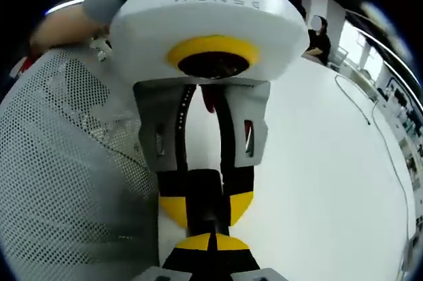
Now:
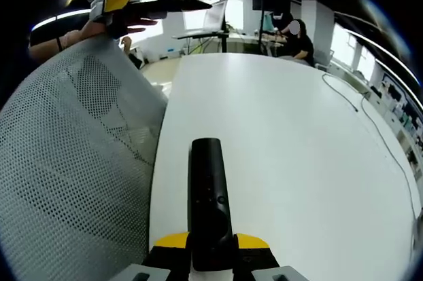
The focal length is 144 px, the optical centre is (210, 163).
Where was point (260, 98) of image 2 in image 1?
[276, 110]
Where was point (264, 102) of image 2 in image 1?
[281, 115]
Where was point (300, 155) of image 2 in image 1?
[314, 188]
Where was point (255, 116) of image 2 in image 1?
[271, 136]
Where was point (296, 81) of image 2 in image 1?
[311, 85]
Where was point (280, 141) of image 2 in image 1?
[296, 172]
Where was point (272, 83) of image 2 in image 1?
[287, 87]
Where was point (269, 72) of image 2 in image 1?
[283, 73]
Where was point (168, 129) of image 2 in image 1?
hidden
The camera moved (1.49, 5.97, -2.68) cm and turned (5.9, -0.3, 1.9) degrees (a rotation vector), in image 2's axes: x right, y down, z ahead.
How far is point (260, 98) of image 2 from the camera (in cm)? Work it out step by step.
Match in image 1: (276, 110)
Lens distortion: too large to triangulate
Depth by eye ≈ 27.1 cm
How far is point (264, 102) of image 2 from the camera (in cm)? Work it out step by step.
Match in image 1: (281, 115)
Lens distortion: too large to triangulate
Depth by eye ≈ 26.2 cm
